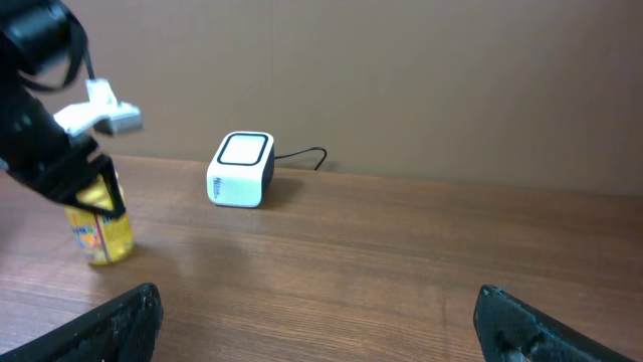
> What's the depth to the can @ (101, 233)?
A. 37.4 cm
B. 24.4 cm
A
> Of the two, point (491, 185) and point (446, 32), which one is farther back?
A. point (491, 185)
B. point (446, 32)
A
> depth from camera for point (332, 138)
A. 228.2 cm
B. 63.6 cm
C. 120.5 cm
B
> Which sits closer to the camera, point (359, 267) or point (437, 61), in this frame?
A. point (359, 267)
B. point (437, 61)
A
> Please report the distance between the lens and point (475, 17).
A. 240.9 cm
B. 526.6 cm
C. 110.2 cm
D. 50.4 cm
D
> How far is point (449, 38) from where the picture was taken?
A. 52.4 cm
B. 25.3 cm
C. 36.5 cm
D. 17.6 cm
A
